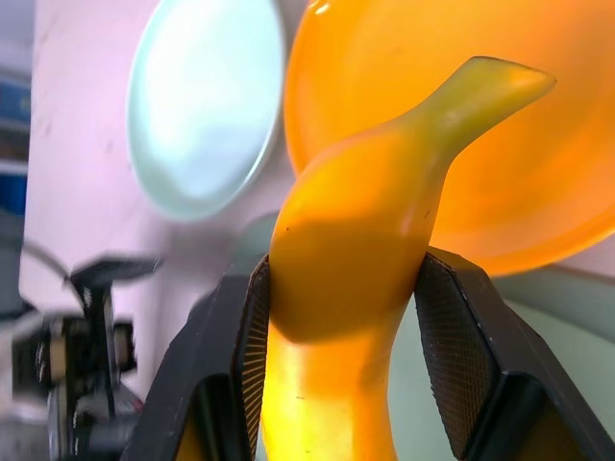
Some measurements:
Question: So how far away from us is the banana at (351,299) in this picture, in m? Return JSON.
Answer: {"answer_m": 0.085}

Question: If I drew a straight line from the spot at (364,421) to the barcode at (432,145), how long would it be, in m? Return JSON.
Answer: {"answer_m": null}

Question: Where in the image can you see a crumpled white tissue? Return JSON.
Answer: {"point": null}

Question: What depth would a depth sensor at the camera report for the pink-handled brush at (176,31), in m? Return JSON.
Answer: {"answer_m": null}

